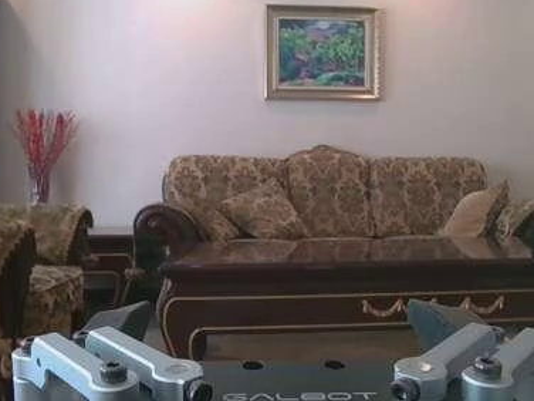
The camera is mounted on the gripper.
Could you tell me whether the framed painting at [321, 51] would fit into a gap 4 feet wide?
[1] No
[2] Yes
2

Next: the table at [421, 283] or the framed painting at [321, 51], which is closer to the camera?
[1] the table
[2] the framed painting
1

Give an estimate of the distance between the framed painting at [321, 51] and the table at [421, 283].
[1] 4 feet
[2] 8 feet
2

